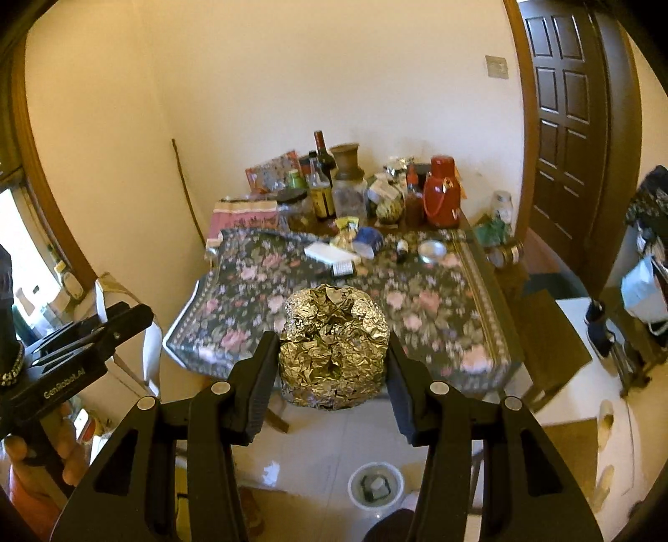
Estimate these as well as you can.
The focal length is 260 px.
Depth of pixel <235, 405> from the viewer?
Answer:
It's about 0.069 m away.
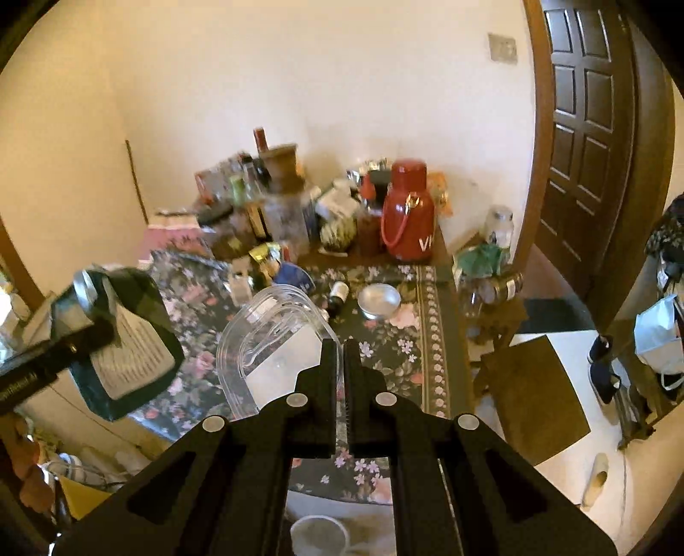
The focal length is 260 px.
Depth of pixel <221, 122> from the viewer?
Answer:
It's about 0.692 m away.
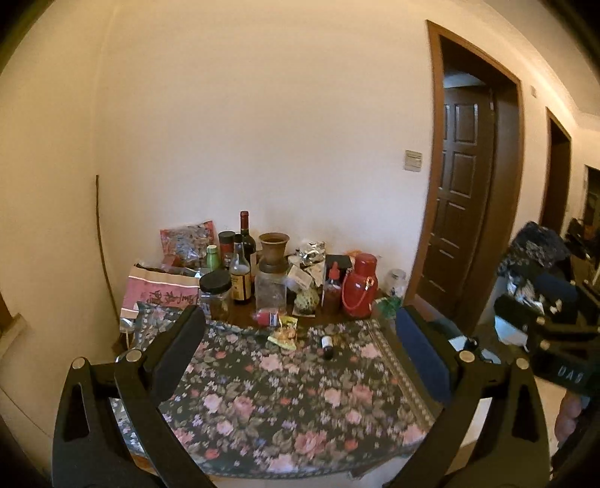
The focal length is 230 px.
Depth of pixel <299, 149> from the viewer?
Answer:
It's about 0.803 m away.
